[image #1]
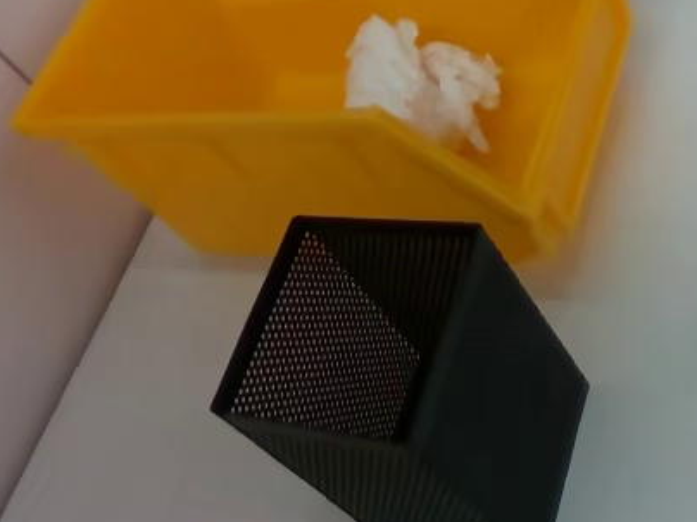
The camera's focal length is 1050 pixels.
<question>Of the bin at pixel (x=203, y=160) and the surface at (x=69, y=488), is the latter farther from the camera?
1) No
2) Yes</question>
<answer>2</answer>
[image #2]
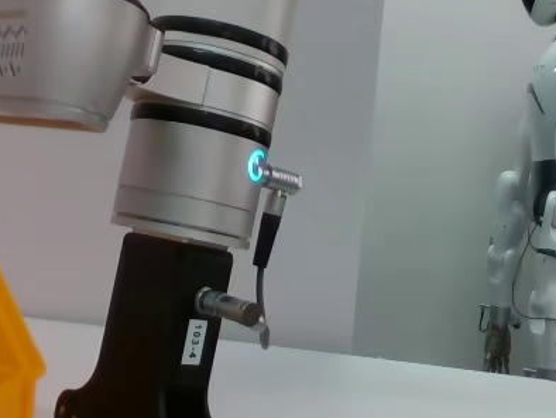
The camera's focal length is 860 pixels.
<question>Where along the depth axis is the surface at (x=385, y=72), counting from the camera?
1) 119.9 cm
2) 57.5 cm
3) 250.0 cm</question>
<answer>3</answer>
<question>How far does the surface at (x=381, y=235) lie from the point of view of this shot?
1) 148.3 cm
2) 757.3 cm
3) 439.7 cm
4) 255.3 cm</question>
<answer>4</answer>
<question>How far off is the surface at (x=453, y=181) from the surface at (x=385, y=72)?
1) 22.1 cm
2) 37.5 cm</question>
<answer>2</answer>
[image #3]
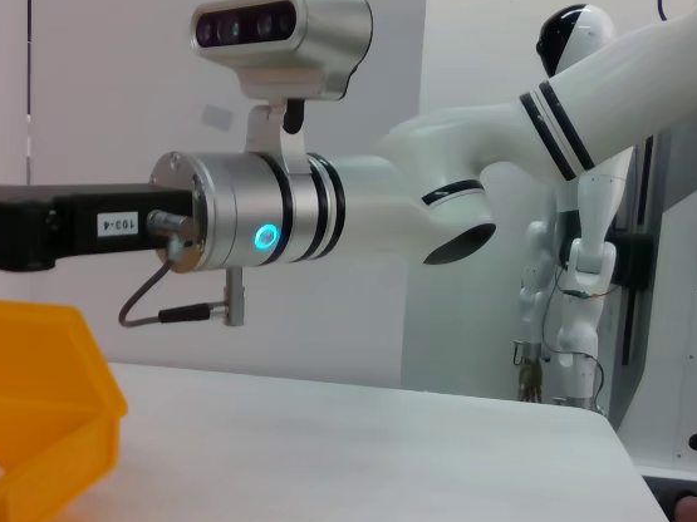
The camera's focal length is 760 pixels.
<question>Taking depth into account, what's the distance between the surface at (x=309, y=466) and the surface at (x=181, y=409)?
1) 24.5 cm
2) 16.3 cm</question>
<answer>2</answer>
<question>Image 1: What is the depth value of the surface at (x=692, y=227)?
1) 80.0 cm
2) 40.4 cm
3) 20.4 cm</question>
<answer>2</answer>
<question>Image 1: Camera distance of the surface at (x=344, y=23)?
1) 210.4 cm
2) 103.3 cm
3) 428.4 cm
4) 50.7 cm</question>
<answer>4</answer>
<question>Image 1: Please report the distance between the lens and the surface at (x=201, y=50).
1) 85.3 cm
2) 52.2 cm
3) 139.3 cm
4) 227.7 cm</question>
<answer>2</answer>
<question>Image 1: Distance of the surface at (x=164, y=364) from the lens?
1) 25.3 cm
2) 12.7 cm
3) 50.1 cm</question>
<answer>3</answer>
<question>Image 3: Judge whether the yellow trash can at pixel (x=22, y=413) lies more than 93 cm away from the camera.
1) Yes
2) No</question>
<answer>2</answer>
